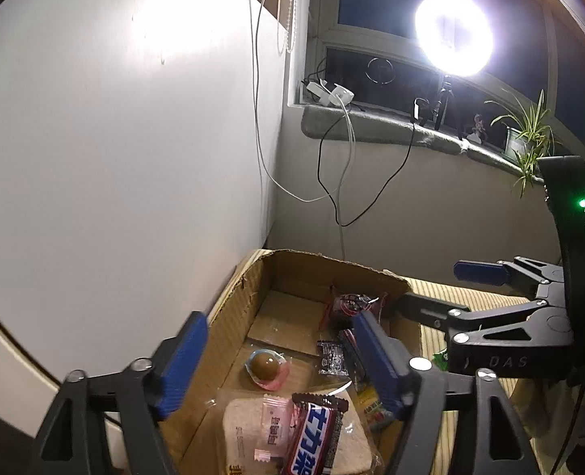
Q: Going by depth from the camera, is the round brown sweet at pixel <264, 364> the nearer one relative to point <372, 124>?
A: No
B: Yes
A: B: Yes
Q: Find the distance between the bread pack at pixel <245, 445> and the camera.
A: 4.5 inches
B: 9.6 inches
C: 2.1 inches
A: A: 4.5 inches
Q: Need the farther of point <151, 225> and point <315, 40> from the camera.
A: point <315, 40>
B: point <151, 225>
A: A: point <315, 40>
Q: Straight-line distance, the round brown sweet at pixel <264, 364> to the bread pack at pixel <245, 445>?
A: 3.5 inches
B: 28.5 inches
C: 7.1 inches
D: 14.2 inches
A: A: 3.5 inches
Q: Given point <435, 180> and point <90, 183>, return the one farther from the camera.
A: point <90, 183>
B: point <435, 180>
A: B: point <435, 180>
Q: Point <336, 169> vs point <217, 249>: is the first one nearer the camera?
A: No
B: Yes
A: A: No
